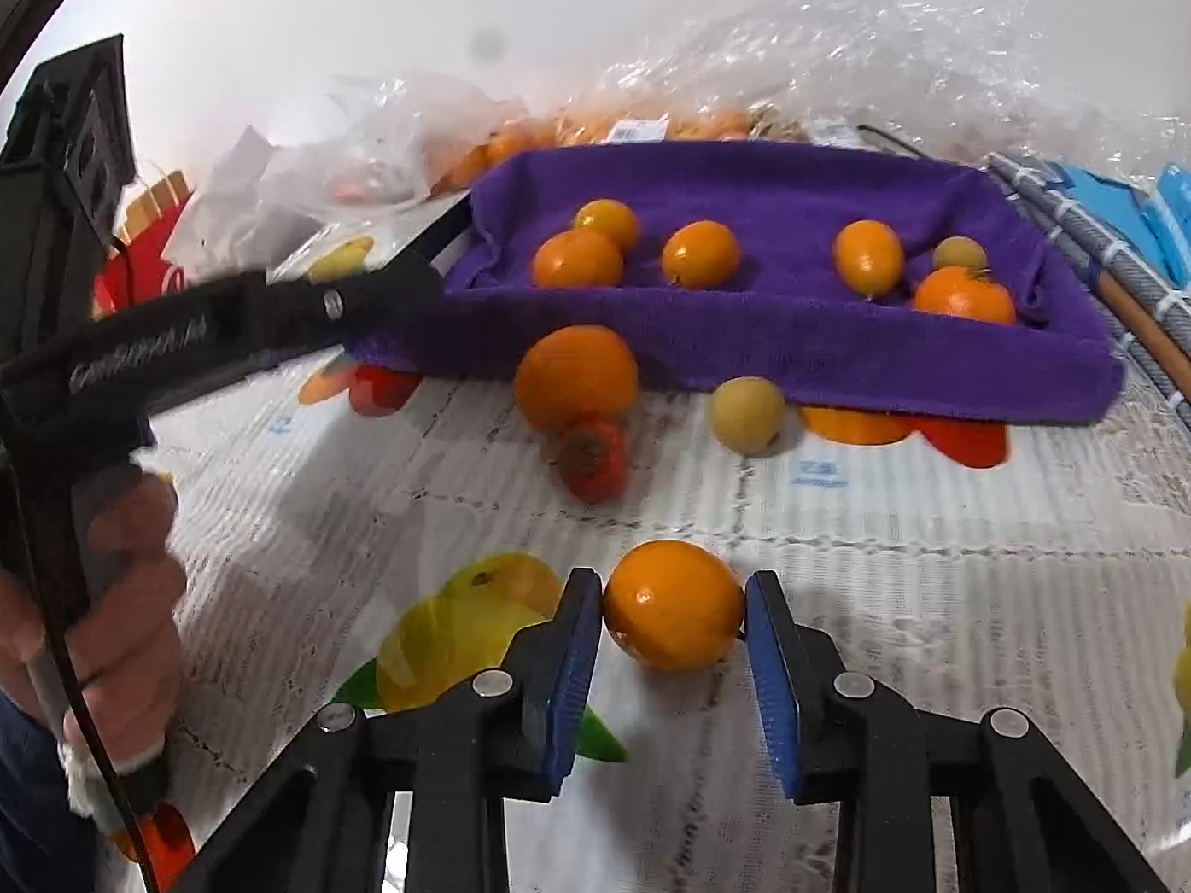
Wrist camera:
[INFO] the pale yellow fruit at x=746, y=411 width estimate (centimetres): 2.4
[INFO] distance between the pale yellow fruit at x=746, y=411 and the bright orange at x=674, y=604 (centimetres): 7.2
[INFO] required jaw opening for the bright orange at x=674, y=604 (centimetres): 3.1
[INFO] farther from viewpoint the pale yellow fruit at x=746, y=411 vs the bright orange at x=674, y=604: pale yellow fruit
